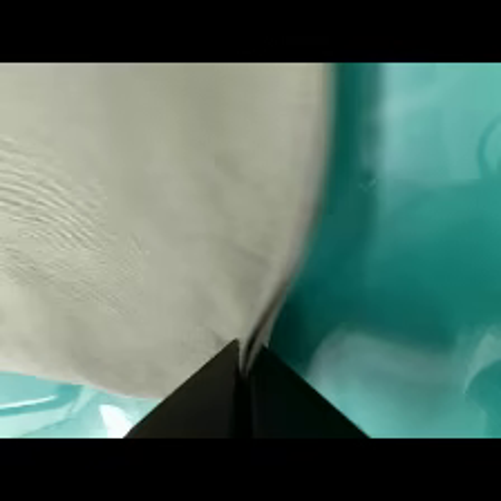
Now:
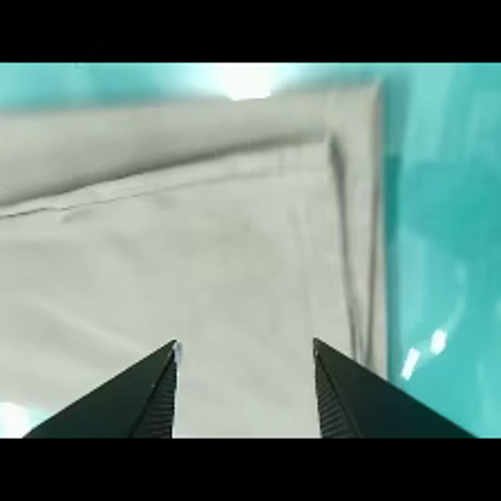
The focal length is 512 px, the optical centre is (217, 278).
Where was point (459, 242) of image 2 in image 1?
out of view
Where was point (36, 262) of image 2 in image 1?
out of view
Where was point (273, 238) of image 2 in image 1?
out of view
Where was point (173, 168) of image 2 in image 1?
out of view
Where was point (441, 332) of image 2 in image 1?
out of view
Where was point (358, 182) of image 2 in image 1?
out of view
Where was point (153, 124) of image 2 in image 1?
out of view
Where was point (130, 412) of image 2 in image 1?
on the gripper
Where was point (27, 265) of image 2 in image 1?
out of view
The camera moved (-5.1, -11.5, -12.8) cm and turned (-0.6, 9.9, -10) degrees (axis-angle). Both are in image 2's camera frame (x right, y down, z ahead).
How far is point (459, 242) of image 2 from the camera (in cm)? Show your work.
Same point in image 1: out of view, so can't triangulate
Estimated depth ≈ 21.9 cm
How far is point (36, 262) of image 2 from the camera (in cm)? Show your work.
Same point in image 1: out of view, so can't triangulate
Estimated depth ≈ 31.9 cm
